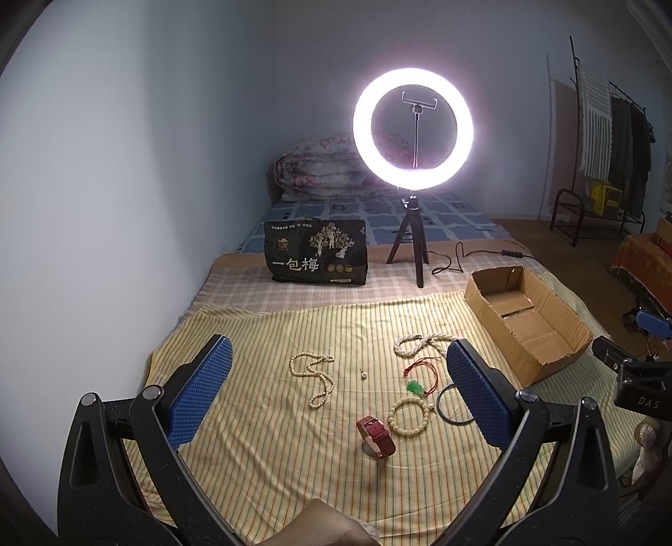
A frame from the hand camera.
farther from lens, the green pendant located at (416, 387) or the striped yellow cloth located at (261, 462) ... The green pendant
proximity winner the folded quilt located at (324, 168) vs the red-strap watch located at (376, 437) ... The red-strap watch
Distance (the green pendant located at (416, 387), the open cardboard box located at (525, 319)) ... 0.29m
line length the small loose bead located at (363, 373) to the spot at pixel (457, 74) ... 1.98m
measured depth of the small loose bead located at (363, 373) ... 0.38m
